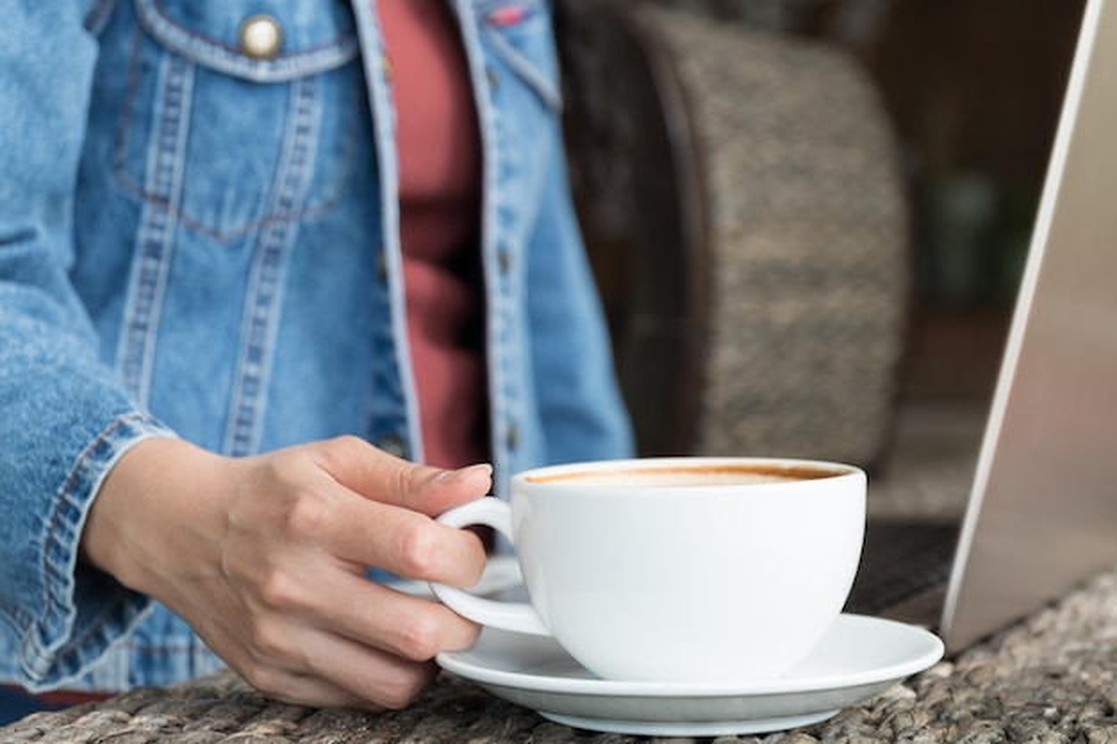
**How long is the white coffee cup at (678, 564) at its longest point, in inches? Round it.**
5

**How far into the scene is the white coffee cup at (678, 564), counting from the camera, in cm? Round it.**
64

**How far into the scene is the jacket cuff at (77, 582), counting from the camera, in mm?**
801

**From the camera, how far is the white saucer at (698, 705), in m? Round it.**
0.64

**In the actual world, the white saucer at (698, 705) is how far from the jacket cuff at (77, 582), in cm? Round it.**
27

